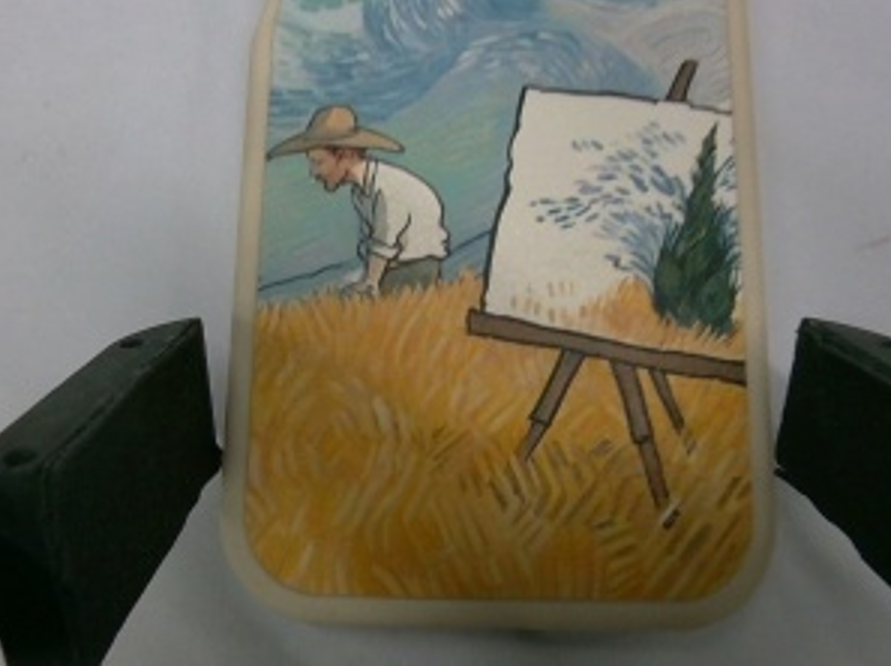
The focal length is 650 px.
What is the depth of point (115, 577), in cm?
6.7
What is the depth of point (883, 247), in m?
0.113
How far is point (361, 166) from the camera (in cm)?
10.0
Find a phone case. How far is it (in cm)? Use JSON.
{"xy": [496, 421], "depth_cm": 9.4}
